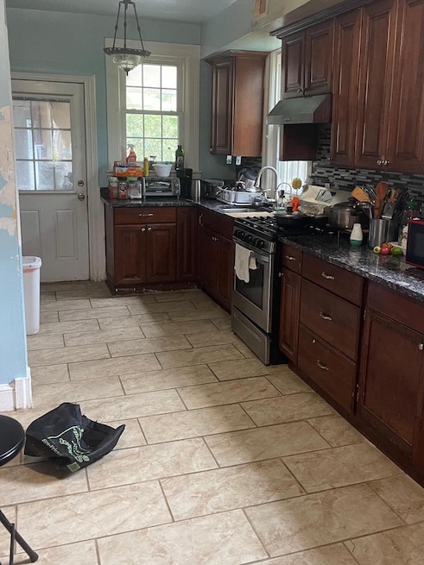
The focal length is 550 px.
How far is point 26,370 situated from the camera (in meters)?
3.09

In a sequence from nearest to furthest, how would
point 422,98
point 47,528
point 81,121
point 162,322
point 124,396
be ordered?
point 47,528
point 422,98
point 124,396
point 162,322
point 81,121

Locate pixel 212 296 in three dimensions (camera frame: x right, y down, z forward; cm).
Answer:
(1, 12, 503)

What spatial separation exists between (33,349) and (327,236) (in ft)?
7.14

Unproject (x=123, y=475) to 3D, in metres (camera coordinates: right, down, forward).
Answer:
(-0.39, 0.86, 2.50)

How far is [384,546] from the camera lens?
2055mm

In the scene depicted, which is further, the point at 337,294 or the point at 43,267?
the point at 43,267

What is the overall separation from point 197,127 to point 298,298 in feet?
10.1

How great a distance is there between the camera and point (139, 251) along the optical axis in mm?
5149

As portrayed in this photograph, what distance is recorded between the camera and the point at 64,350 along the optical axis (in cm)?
390

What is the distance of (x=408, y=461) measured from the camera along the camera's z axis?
2460 mm

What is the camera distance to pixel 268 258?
3485 millimetres

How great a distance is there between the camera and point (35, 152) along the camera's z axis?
5384 mm

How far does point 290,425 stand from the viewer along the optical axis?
291 centimetres

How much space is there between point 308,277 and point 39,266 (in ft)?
6.80

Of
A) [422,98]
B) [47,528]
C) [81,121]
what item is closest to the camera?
[47,528]

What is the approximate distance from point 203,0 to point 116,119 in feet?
4.85

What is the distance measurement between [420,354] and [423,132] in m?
1.12

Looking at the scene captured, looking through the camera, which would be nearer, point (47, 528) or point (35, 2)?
point (47, 528)

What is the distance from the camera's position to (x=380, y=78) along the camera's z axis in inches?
116

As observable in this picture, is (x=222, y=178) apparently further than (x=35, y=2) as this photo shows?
Yes

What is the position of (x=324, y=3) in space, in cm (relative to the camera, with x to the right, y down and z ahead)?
(68, -168, 321)

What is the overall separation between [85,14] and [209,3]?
4.26ft
